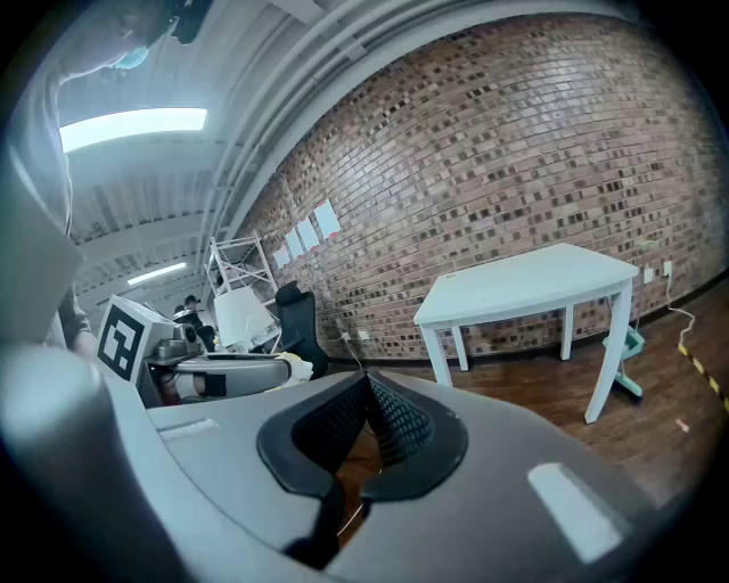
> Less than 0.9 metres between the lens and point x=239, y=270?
No
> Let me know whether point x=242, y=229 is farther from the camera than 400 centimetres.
No
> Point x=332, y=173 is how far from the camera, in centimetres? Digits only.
126.8
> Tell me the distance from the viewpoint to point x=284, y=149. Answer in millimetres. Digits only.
1454
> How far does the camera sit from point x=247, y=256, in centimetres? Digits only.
249.1
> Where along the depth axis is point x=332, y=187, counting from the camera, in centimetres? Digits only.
130.7
